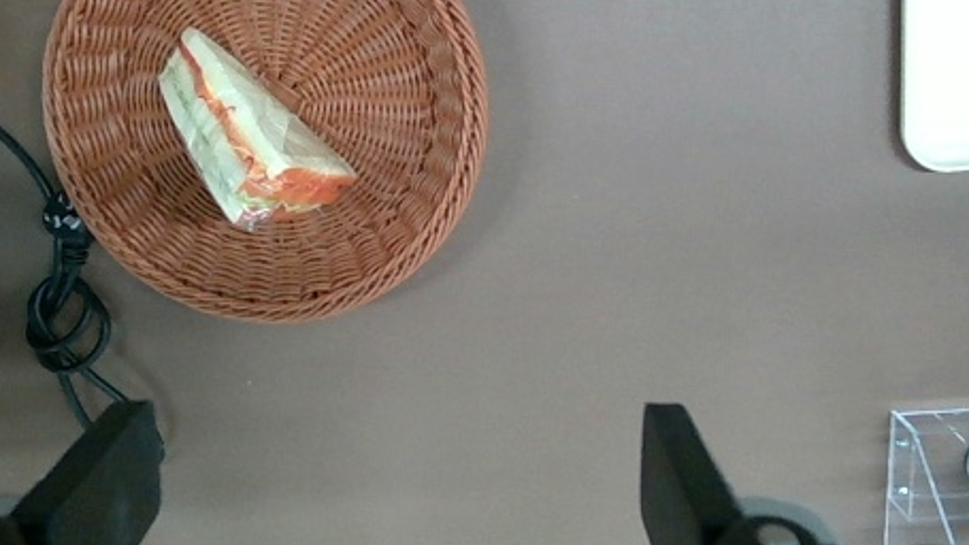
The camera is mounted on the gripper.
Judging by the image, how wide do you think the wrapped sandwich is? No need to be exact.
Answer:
It's about 3 inches across.
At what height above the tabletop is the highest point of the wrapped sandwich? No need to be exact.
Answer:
It reaches 5 inches.
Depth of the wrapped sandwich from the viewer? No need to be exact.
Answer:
Close to 19 inches.
